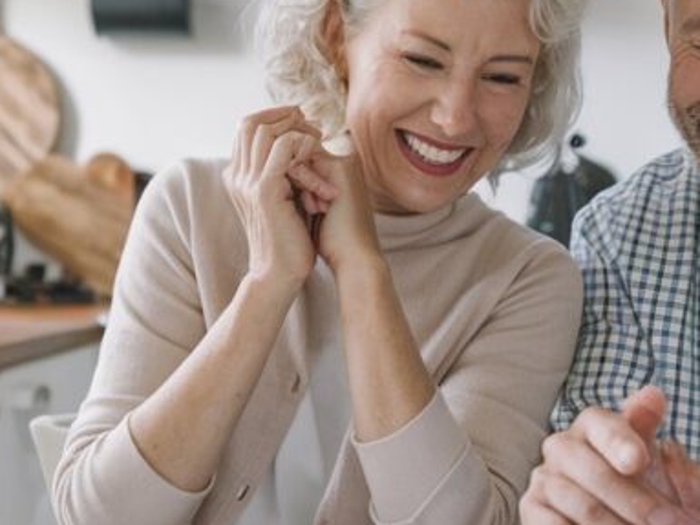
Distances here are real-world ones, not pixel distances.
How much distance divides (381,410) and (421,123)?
1.21ft

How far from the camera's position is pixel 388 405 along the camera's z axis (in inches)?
51.4

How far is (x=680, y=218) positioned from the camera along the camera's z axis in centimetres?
162

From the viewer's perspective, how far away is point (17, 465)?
2733mm

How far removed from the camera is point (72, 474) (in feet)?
4.39

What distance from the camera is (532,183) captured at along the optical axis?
11.0ft

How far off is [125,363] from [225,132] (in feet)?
7.04

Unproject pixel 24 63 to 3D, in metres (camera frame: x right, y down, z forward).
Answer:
(-0.73, -0.45, 3.57)

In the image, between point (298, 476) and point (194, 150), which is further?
point (194, 150)

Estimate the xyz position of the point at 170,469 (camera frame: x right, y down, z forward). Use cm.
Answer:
(-15, 17, 130)

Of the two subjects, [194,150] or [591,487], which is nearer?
[591,487]

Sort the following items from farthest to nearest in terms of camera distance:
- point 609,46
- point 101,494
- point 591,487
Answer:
point 609,46 → point 101,494 → point 591,487

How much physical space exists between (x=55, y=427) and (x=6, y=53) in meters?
2.25

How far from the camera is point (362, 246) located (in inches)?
56.2

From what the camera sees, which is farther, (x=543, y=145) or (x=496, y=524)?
(x=543, y=145)

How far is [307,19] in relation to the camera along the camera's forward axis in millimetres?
1645

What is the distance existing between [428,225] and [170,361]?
32 centimetres

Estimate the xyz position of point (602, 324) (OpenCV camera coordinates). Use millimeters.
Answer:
(257, 63, 1563)

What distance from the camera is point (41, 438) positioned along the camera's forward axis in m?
1.48

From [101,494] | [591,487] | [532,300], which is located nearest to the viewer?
[591,487]

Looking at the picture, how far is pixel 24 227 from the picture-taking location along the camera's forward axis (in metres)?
3.57

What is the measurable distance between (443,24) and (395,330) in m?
0.34

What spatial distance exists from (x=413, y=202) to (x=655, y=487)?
0.54 m
